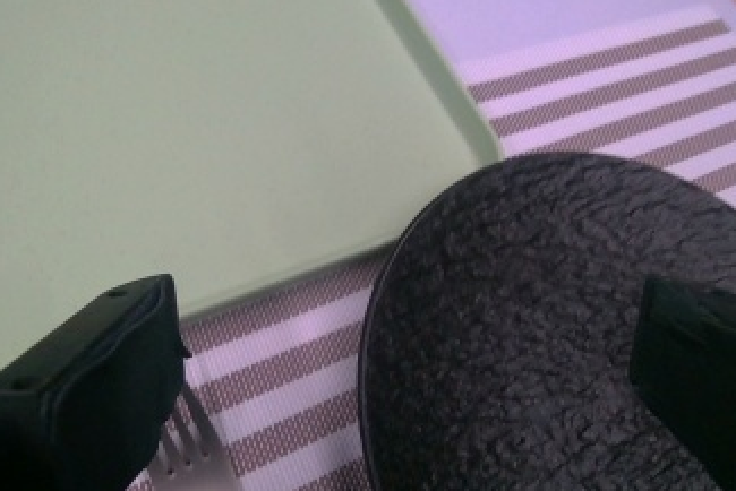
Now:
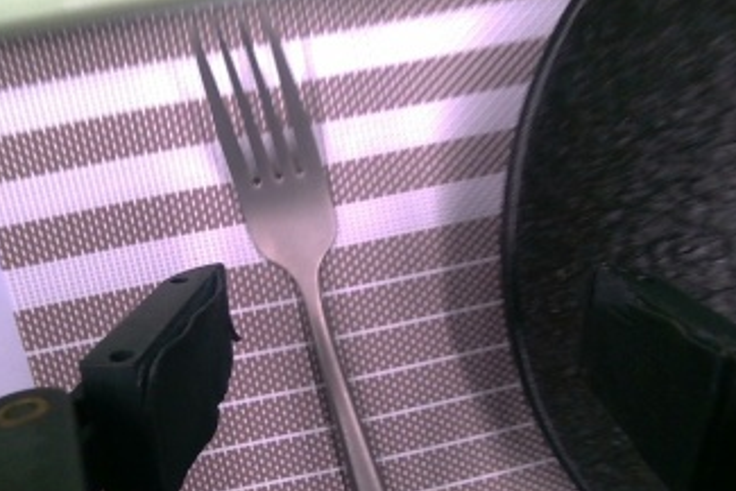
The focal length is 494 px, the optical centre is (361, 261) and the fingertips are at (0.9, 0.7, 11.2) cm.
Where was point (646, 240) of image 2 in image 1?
[486, 443]
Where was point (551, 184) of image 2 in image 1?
[394, 419]
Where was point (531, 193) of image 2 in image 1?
[379, 430]
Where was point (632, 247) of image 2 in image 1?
[478, 450]
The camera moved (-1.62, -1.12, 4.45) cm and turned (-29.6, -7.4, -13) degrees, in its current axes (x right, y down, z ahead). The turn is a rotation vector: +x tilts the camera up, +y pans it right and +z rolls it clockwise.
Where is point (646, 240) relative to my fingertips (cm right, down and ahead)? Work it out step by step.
In image 1: (486, 443)
Lens distortion: small
Without the rotation = (486, 443) rotated by (29.6, 7.4, 13) degrees = (532, 213)
Shift in x = 532 - 646 = -114 px
Pixels from centre = 532 - 361 = 171 px
Depth = (focal length * move right - pixels from centre * move ahead) / shift = (494 * (-1.62) - 171 * 4.45) / (-114) = (-800.28 - 760.95) / (-114) = -1561.23 / (-114) = 13.7 cm
Right of the camera = (x - centre x) * depth / focal length = (646 - 361) * 13.7 / 494 = 7.9 cm
Down from the camera = (y - centre y) * depth / focal length = (240 - 261) * 13.7 / 494 = -0.6 cm
From the fingertips = (right, down, depth) - fingertips = (7.9, -0.6, 13.7) - (0.9, 0.7, 11.2) = (7.0, -1.3, 2.5) cm
If I closed now, would that point be between the fingertips? no
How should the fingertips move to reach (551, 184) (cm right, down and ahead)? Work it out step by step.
In image 1: (394, 419)
Lens distortion: small
Without the rotation = (394, 419) rotated by (29.6, 7.4, 13) degrees = (451, 170)
Shift in x = 451 - 551 = -100 px
Pixels from centre = 451 - 361 = 90 px
Depth = (focal length * move right - pixels from centre * move ahead) / shift = (494 * (-1.62) - 90 * 4.45) / (-100) = (-800.28 - 400.5) / (-100) = -1200.78 / (-100) = 12.0 cm
Right of the camera = (x - centre x) * depth / focal length = (551 - 361) * 12.0 / 494 = 4.6 cm
Down from the camera = (y - centre y) * depth / focal length = (184 - 261) * 12.0 / 494 = -1.9 cm
From the fingertips = (right, down, depth) - fingertips = (4.6, -1.9, 12.0) - (0.9, 0.7, 11.2) = (3.7, -2.6, 0.8) cm
If I closed now, would that point be between the fingertips? no
